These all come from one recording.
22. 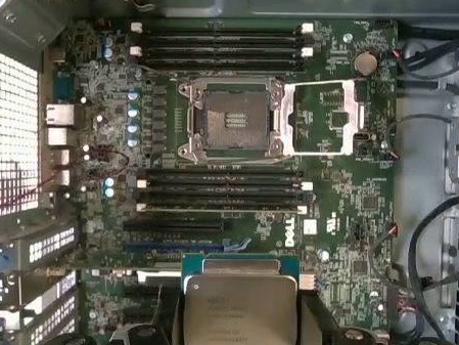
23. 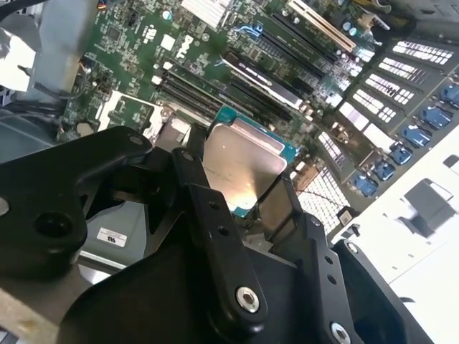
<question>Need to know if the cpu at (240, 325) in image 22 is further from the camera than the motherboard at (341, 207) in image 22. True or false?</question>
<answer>false</answer>
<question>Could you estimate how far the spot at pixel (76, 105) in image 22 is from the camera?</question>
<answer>approx. 33.8cm</answer>
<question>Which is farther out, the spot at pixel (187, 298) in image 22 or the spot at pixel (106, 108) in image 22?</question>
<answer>the spot at pixel (106, 108) in image 22</answer>
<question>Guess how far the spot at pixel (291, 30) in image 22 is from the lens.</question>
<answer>approx. 36.3cm</answer>
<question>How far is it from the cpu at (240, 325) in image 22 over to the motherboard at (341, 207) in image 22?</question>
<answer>approx. 24.0cm</answer>
